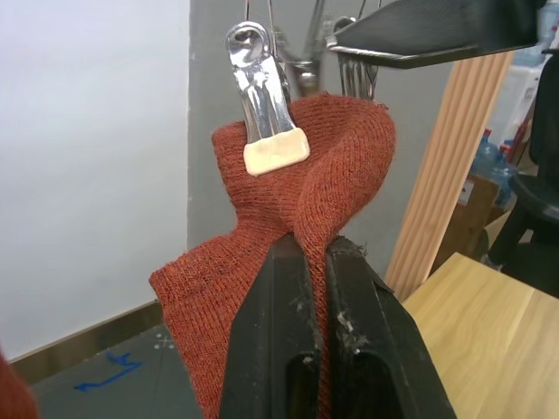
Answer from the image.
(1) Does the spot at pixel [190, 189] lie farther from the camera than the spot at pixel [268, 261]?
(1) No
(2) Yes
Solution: (2) Yes
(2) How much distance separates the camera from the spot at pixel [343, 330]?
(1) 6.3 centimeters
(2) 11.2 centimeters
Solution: (1) 6.3 centimeters
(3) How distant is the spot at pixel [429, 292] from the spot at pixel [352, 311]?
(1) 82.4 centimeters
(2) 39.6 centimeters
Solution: (2) 39.6 centimeters
